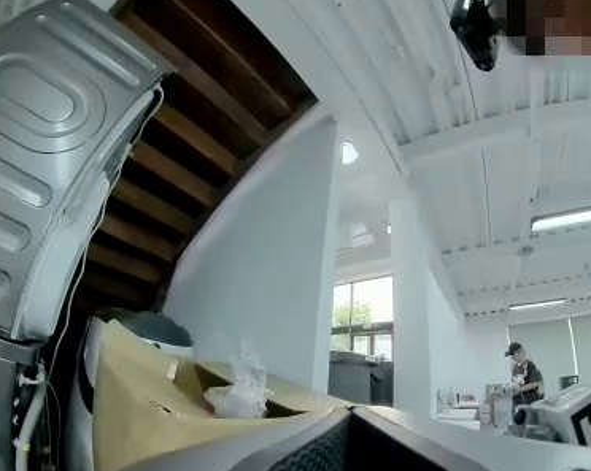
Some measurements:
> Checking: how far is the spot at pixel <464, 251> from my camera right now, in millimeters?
2675 mm
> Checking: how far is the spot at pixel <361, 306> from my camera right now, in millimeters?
2951 mm
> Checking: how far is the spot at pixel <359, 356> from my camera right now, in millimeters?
1082 mm
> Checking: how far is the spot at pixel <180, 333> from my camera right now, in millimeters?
1059 mm
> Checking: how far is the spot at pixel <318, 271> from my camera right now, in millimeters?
905 mm
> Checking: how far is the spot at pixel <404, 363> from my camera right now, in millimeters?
1169 mm
